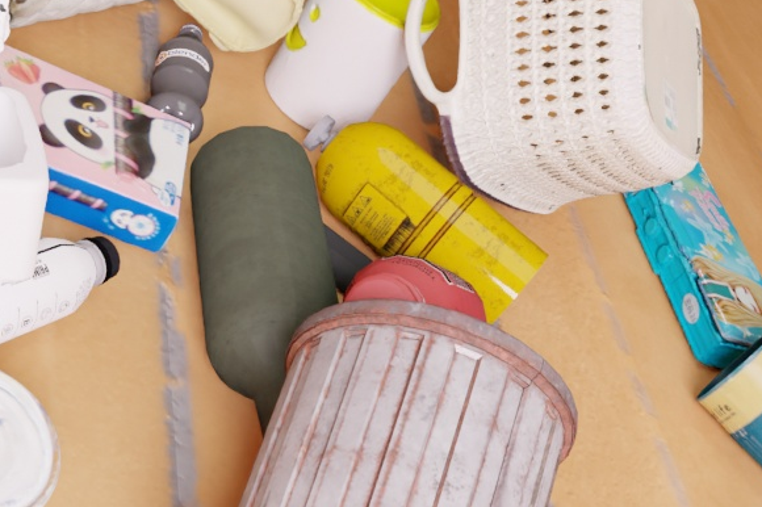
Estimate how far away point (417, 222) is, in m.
0.726
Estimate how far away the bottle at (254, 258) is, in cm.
63.7
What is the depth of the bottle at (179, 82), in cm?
75.4
